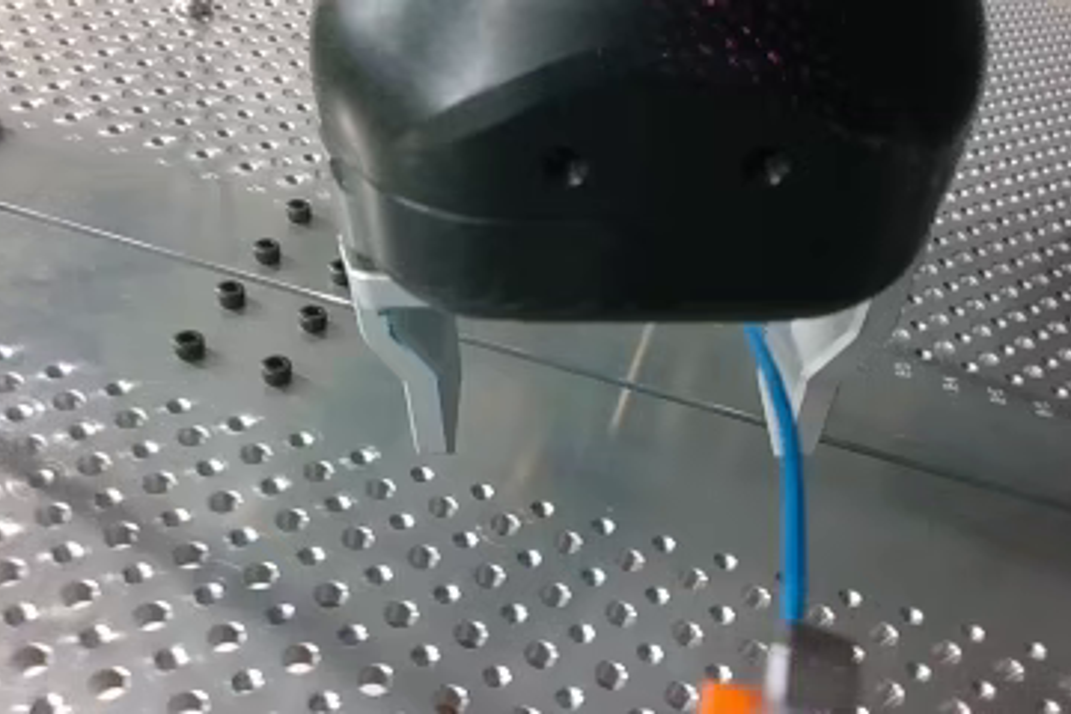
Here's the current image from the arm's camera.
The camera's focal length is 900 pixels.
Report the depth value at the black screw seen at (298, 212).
14 inches

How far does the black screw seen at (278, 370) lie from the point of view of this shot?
12 inches

